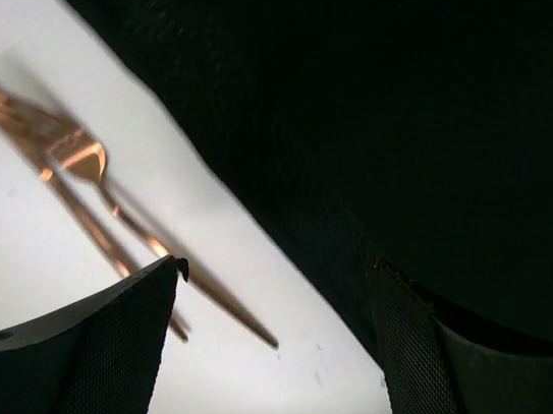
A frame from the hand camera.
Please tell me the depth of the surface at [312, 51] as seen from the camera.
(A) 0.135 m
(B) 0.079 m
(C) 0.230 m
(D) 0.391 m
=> (A)
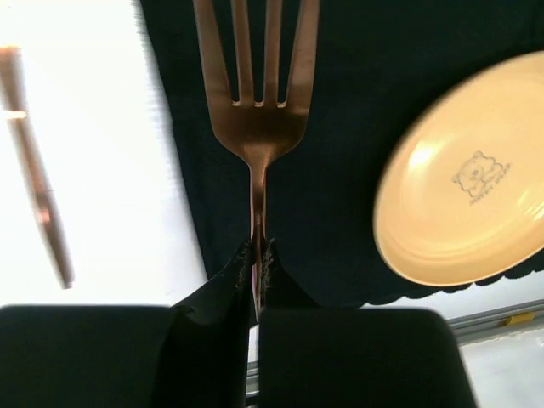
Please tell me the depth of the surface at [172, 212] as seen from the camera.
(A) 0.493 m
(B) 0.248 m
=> (B)
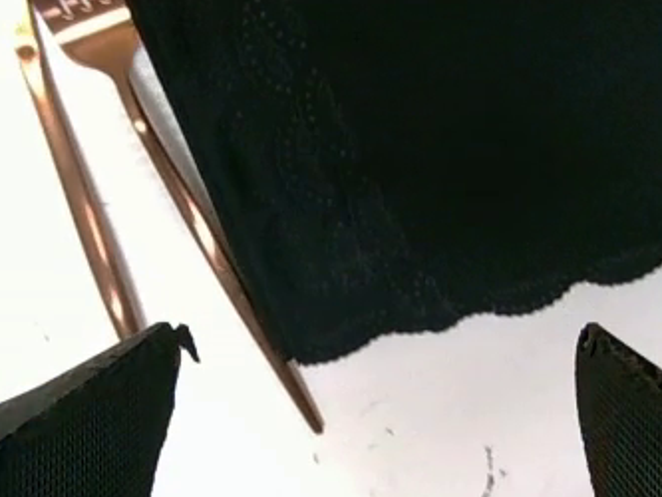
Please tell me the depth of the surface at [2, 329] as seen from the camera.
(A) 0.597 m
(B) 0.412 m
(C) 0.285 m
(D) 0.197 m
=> (C)
